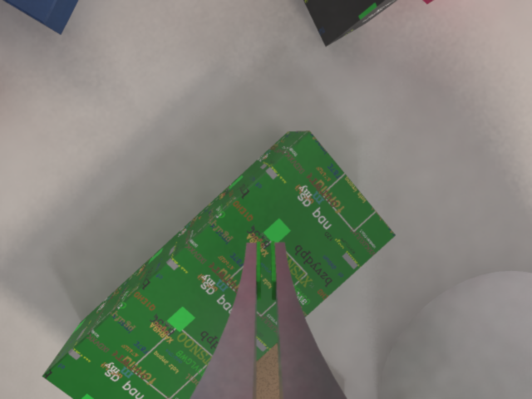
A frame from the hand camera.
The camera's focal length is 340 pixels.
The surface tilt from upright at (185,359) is 90 degrees.
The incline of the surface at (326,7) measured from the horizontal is 90 degrees.
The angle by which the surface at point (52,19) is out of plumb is 1 degree.
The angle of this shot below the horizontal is 76 degrees.
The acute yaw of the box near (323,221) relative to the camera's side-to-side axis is 42 degrees.
